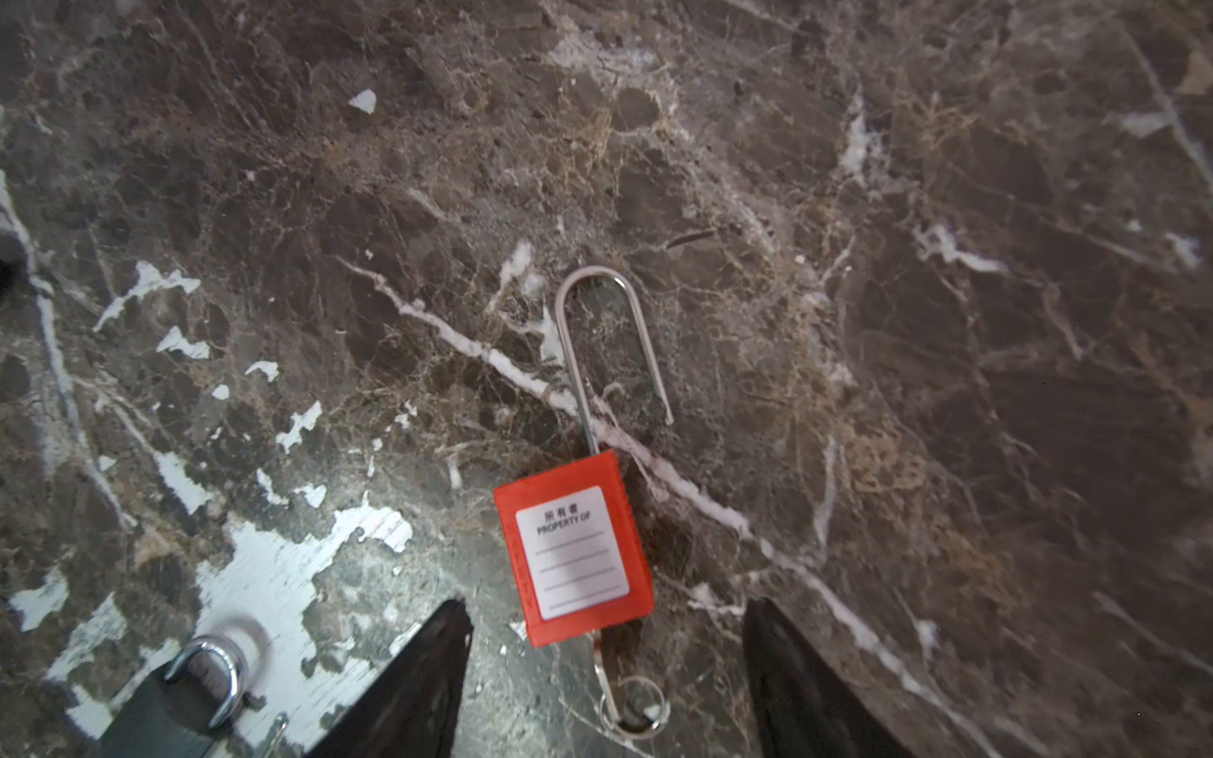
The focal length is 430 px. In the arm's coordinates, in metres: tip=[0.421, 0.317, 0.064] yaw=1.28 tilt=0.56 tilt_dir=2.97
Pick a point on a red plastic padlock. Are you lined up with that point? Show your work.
Red plastic padlock: at (573, 551)
Spot straight below the gripper: (606, 573)
Offset right in the picture ≈ -0.010 m
Offset up in the picture ≈ 0.005 m
Picture right, in the arm's axes = (cos(yaw), sin(yaw)) = (cos(1.28), sin(1.28)) = (0.287, 0.958)
Picture up, in the arm's axes = (-sin(yaw), cos(yaw)) = (-0.958, 0.287)
Move = offset right * picture right + offset up * picture up = -0.010 * (0.287, 0.958) + 0.005 * (-0.958, 0.287) = (-0.008, -0.008) m
Goal = tip + move = (0.421, 0.317) + (-0.008, -0.008) = (0.413, 0.309) m
Distance to move = sqrt((-0.008)^2 + (-0.008)^2) = 0.011 m
Lined up (within 0.02 m)? 0.011 < 0.02, so yes
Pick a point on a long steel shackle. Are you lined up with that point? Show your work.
Long steel shackle: at (594, 270)
Spot straight below the gripper: (606, 573)
Offset right in the picture ≈ -0.004 m
Offset up in the picture ≈ 0.091 m
Picture right, in the arm's axes = (cos(yaw), sin(yaw)) = (cos(1.28), sin(1.28)) = (0.287, 0.958)
Picture up, in the arm's axes = (-sin(yaw), cos(yaw)) = (-0.958, 0.287)
Move = offset right * picture right + offset up * picture up = -0.004 * (0.287, 0.958) + 0.091 * (-0.958, 0.287) = (-0.088, 0.022) m
Goal = tip + move = (0.421, 0.317) + (-0.088, 0.022) = (0.333, 0.339) m
Distance to move = sqrt((-0.088)^2 + 0.022^2) = 0.091 m
Lined up (within 0.02 m)? 0.091 >= 0.02, so no
